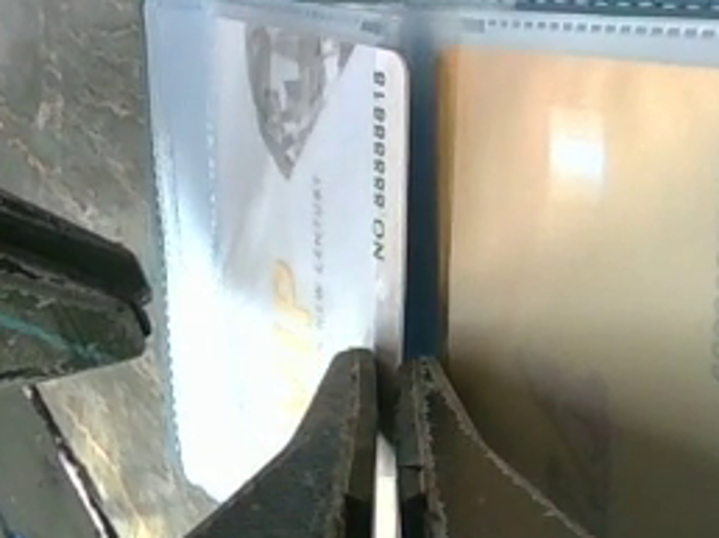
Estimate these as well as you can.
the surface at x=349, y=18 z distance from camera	0.144m
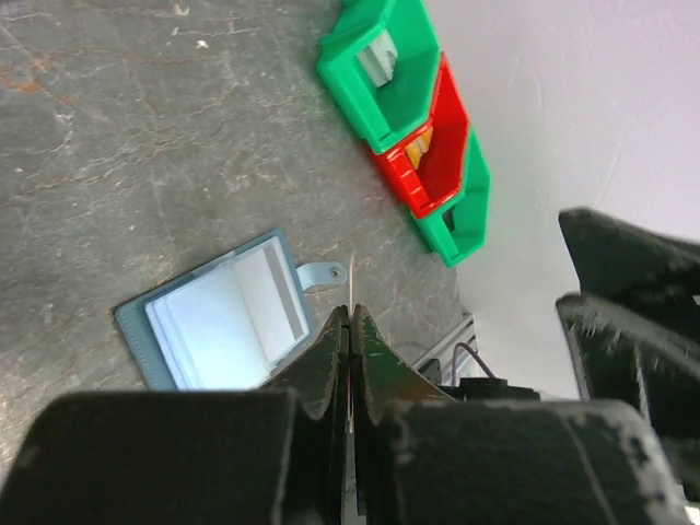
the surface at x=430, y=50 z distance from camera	0.547m
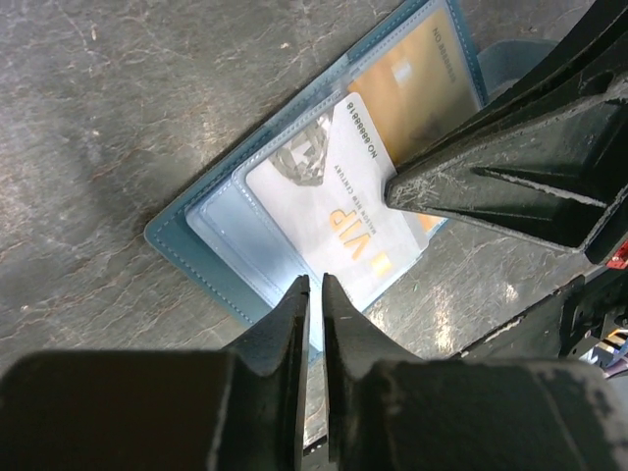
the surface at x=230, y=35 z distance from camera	0.127m
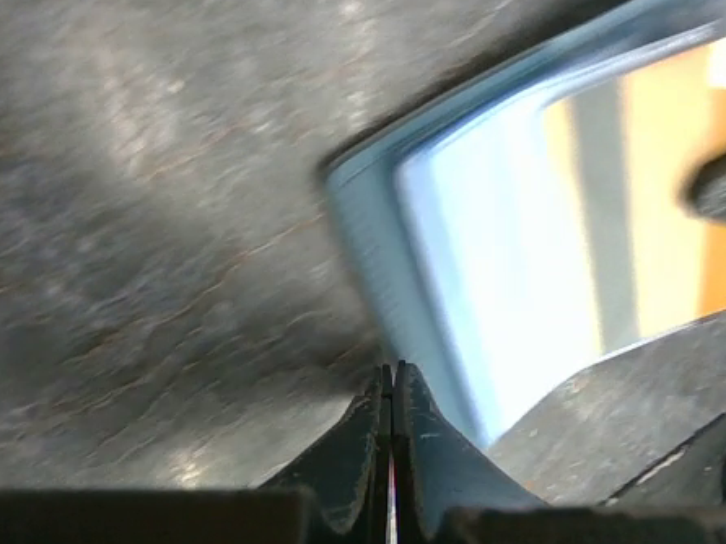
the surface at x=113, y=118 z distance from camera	0.098m
